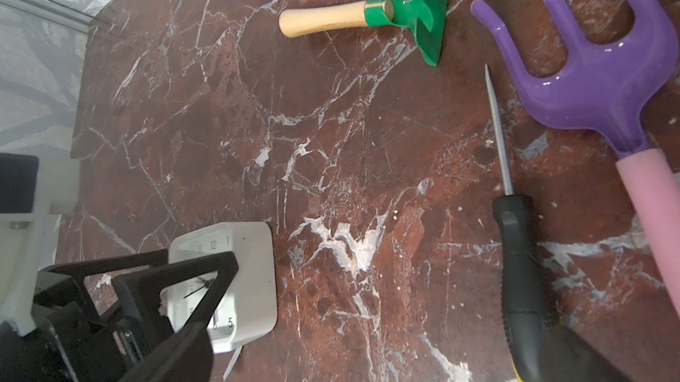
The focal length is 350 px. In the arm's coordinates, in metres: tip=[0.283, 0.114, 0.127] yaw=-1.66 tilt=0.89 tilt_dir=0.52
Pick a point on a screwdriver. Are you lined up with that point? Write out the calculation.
Screwdriver: pixel (530, 314)
Going straight down, the gripper lands at: (503, 283)
Offset right in the picture ≈ 0.019 m
Offset up in the picture ≈ -0.008 m
Picture right, in the arm's axes = (cos(yaw), sin(yaw)) = (cos(-1.66), sin(-1.66)) = (-0.089, -0.996)
Picture up, in the arm's axes = (-sin(yaw), cos(yaw)) = (0.996, -0.089)
Move = offset right * picture right + offset up * picture up = 0.019 * (-0.089, -0.996) + (-0.008) * (0.996, -0.089) = (-0.010, -0.018) m
Target = tip + move = (0.283, 0.114) + (-0.010, -0.018) = (0.273, 0.096) m
Length of the move = sqrt((-0.010)^2 + (-0.018)^2) = 0.021 m
Lined up (within 0.02 m)? 0.021 >= 0.02, so no
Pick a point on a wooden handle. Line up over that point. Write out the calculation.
Wooden handle: pixel (319, 18)
Going straight down, the gripper lands at: (503, 283)
Offset right in the picture ≈ -0.123 m
Offset up in the picture ≈ 0.180 m
Picture right, in the arm's axes = (cos(yaw), sin(yaw)) = (cos(-1.66), sin(-1.66)) = (-0.089, -0.996)
Picture up, in the arm's axes = (-sin(yaw), cos(yaw)) = (0.996, -0.089)
Move = offset right * picture right + offset up * picture up = -0.123 * (-0.089, -0.996) + 0.180 * (0.996, -0.089) = (0.190, 0.106) m
Target = tip + move = (0.283, 0.114) + (0.190, 0.106) = (0.473, 0.220) m
Length of the move = sqrt(0.190^2 + 0.106^2) = 0.218 m
Already lined up (within 0.02 m)? 0.218 >= 0.02, so no
